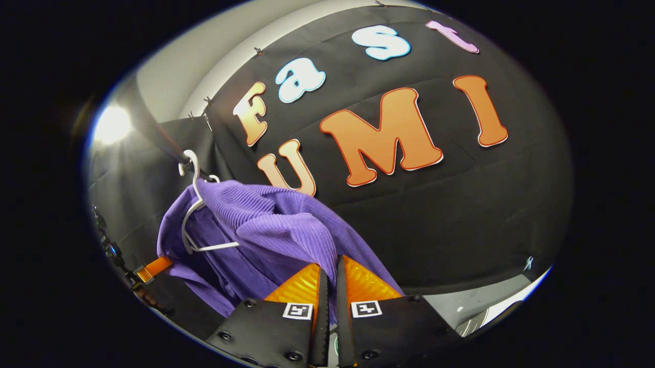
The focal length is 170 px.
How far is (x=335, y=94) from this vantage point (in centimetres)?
51.5

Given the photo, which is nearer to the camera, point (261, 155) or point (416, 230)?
point (416, 230)

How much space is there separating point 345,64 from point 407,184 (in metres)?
0.575

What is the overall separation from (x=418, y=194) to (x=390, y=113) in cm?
34.8

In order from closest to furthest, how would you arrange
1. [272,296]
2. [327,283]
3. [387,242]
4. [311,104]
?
[272,296], [327,283], [311,104], [387,242]

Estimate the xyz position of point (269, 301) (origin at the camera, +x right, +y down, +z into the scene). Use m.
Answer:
(-0.032, 0.069, 0.063)

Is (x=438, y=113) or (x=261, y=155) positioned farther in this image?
(x=261, y=155)

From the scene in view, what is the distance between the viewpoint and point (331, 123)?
55.2cm

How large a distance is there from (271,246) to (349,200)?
0.550 meters

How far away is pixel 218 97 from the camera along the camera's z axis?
2.417 feet

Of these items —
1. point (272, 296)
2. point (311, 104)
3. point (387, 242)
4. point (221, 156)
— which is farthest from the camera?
point (221, 156)

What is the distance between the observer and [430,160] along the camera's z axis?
1.565ft

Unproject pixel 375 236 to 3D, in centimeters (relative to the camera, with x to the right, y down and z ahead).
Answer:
(21.5, 25.5, 70.4)

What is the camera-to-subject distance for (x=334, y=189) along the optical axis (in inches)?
26.11

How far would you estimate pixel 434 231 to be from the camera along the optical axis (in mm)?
574

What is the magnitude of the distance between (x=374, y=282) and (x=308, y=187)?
2.037ft

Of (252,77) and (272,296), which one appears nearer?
(272,296)

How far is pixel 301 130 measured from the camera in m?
0.608

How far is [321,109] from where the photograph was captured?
0.552 meters

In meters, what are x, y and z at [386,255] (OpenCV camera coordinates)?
(0.296, 0.391, 0.734)

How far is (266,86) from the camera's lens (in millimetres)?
601

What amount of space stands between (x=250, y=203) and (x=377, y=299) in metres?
0.147

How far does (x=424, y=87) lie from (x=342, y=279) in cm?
62.3
